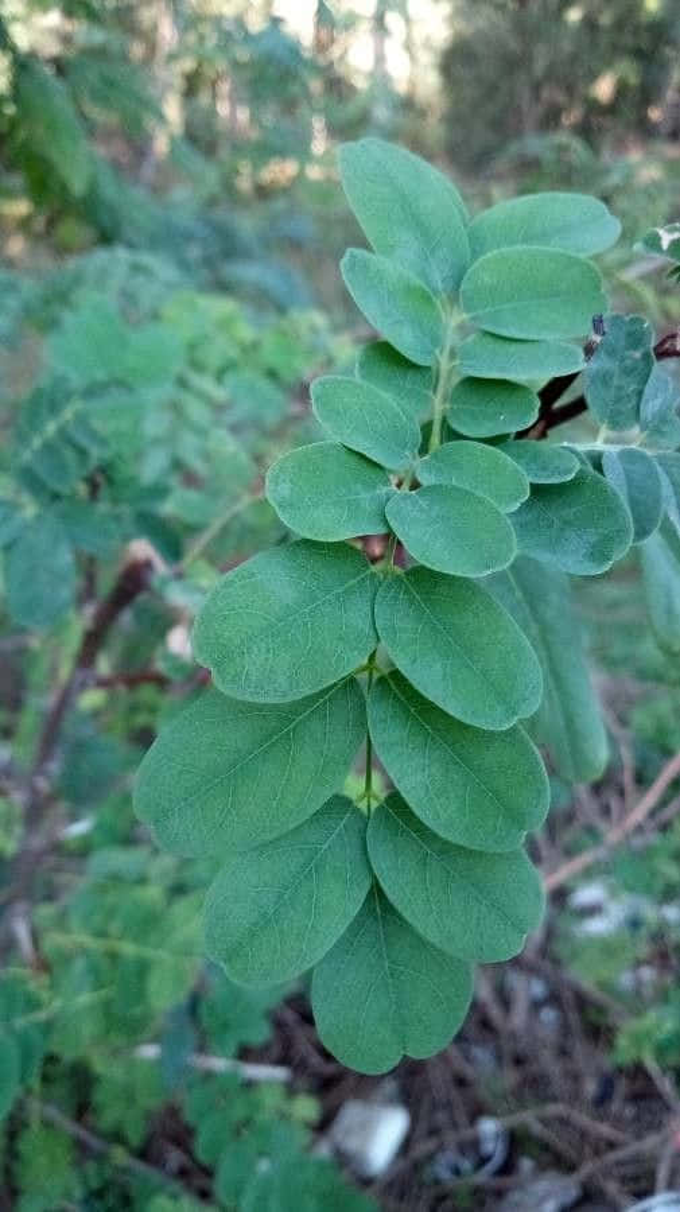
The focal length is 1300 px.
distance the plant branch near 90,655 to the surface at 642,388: 21.3 centimetres.
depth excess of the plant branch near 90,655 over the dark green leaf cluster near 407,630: 18.7 centimetres.
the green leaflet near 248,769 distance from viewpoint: 18.7 centimetres.
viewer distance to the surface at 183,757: 18.7 centimetres.
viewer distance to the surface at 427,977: 19.2 centimetres.
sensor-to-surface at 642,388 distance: 20.6 centimetres.
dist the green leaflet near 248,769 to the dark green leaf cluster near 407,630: 3.1 centimetres.
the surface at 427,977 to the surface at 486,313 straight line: 10.6 centimetres.
